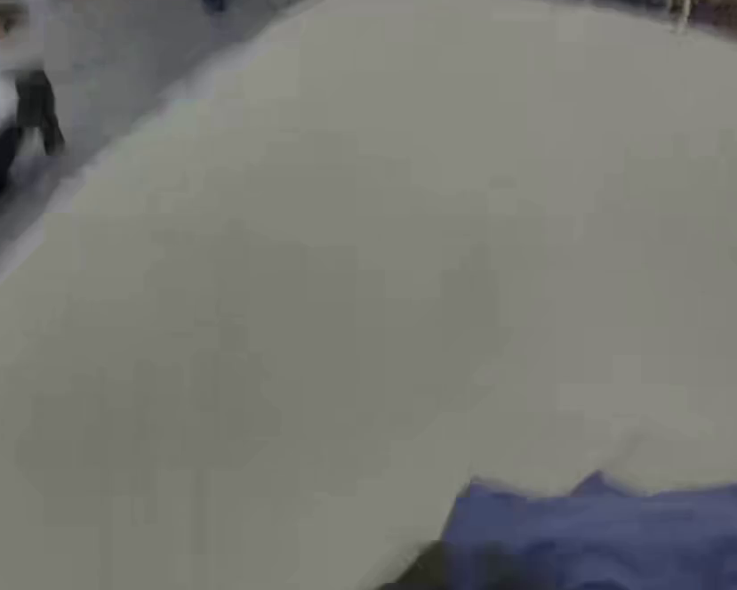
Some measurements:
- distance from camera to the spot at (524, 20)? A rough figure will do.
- about 99 cm
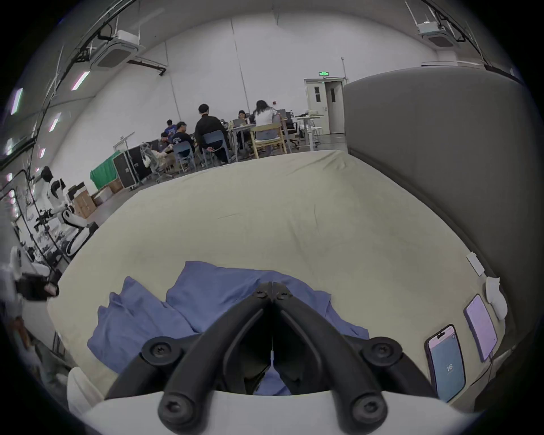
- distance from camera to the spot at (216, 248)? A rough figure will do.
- about 44 cm
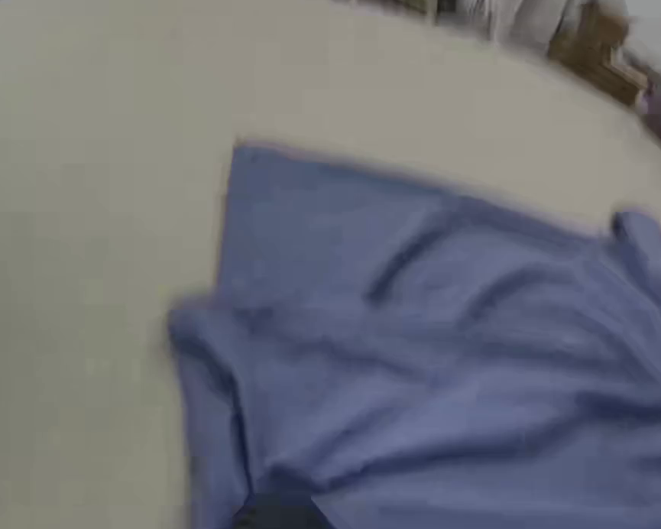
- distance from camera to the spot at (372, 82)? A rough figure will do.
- about 74 cm
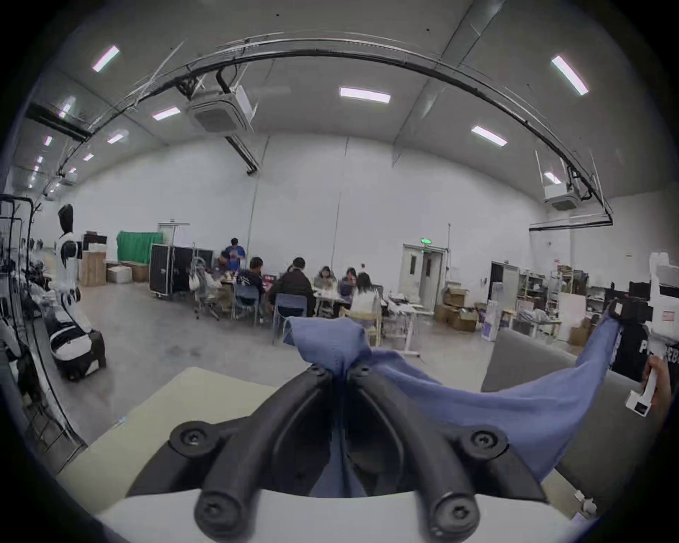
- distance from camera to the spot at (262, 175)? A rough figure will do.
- about 553 cm
